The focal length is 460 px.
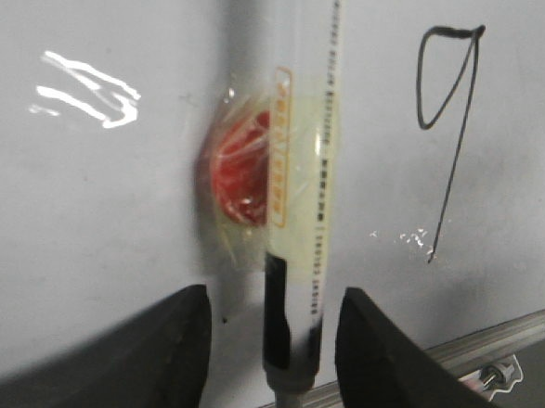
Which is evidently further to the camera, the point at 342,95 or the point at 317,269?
the point at 342,95

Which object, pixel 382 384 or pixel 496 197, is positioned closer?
pixel 382 384

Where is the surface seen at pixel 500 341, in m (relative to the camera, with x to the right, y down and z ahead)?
(0.125, 0.075, 0.255)

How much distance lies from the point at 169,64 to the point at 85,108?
0.069 ft

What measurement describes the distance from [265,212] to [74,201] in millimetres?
44

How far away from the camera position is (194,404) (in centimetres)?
9.9

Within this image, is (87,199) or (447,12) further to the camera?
(447,12)

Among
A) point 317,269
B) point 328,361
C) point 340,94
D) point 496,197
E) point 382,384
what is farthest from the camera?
point 496,197

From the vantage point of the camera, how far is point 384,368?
0.081m

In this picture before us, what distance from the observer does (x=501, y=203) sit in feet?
0.703

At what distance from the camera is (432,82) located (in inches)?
6.26

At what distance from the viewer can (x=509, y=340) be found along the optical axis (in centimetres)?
26.1

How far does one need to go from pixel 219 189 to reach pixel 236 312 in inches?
1.83

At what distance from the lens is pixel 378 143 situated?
0.154 m

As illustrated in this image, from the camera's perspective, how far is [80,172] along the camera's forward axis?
0.103 meters

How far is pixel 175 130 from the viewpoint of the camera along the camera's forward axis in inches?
4.39

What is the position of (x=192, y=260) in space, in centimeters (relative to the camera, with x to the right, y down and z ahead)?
(-2.2, 1.5, 12.7)

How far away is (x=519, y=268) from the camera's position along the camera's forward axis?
24.9 cm

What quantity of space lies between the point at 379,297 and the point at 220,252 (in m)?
0.081

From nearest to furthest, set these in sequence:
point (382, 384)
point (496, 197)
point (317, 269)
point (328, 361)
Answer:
point (382, 384) < point (317, 269) < point (328, 361) < point (496, 197)

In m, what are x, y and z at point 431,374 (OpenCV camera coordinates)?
(0.027, 0.029, 0.079)

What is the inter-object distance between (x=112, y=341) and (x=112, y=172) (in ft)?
0.148

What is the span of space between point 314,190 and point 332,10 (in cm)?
3.9
